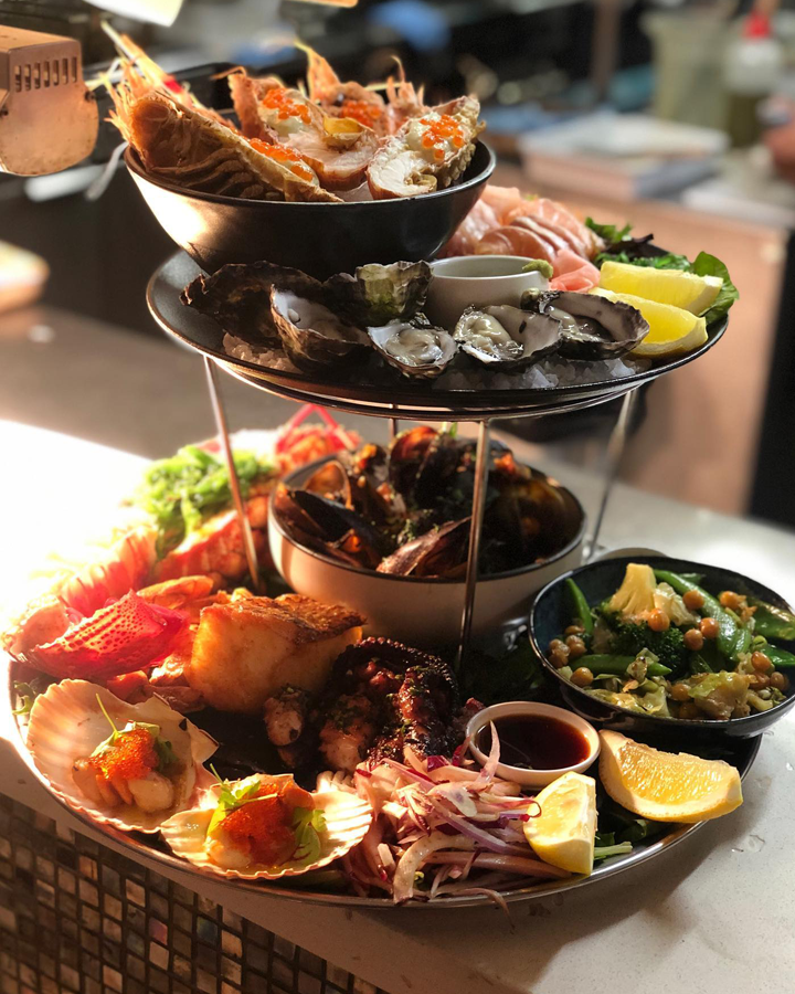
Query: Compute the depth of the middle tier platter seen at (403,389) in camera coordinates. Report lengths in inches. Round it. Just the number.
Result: 34
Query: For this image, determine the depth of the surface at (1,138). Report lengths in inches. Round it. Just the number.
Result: 39
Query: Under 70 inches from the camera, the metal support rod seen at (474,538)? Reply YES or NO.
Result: YES.
